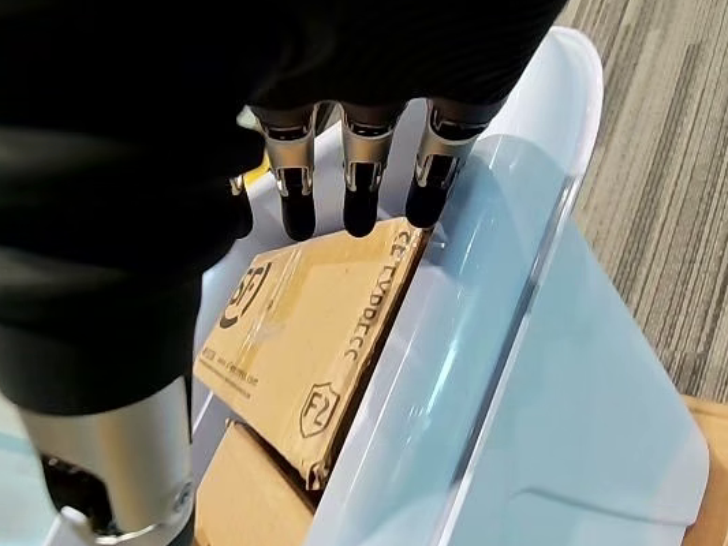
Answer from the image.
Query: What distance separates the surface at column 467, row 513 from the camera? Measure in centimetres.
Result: 10.5 centimetres from the camera.
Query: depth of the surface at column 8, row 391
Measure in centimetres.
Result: Around 6.0 centimetres.
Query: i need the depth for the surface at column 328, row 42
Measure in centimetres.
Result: It's 6.4 centimetres away.
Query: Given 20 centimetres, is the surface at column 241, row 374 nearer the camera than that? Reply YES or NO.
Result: NO
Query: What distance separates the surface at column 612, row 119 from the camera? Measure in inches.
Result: The camera is 27.0 inches from the surface at column 612, row 119.
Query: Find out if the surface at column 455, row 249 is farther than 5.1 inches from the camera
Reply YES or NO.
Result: NO
